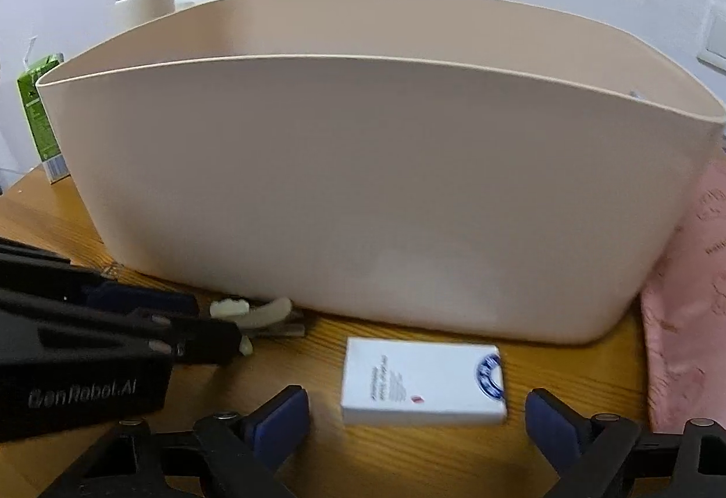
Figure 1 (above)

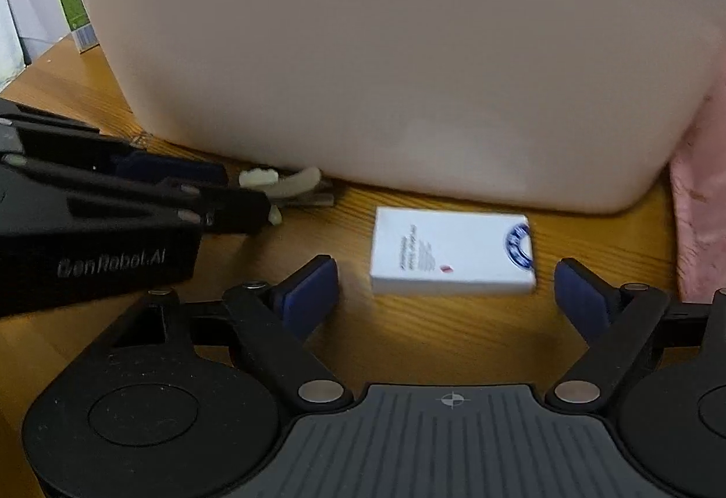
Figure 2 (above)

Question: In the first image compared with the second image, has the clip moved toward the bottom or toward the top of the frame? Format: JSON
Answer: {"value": "toward the bottom"}

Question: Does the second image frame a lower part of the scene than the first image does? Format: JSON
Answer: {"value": "yes"}

